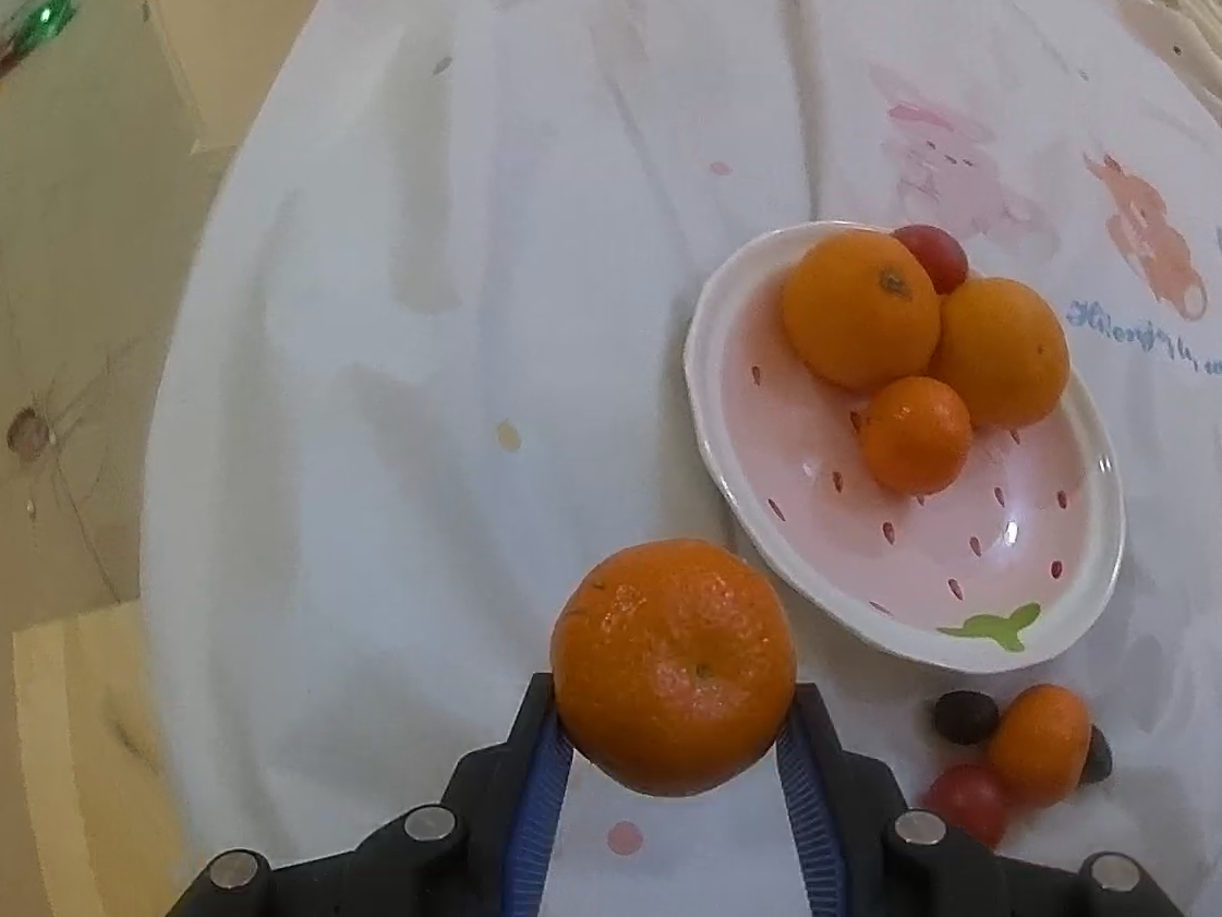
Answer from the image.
Question: Locate a strawberry-patterned plate with one point. Answer in JSON.
Answer: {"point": [1051, 632]}

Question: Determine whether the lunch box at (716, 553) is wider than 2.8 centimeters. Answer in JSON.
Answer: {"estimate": null}

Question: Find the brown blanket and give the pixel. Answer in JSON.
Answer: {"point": null}

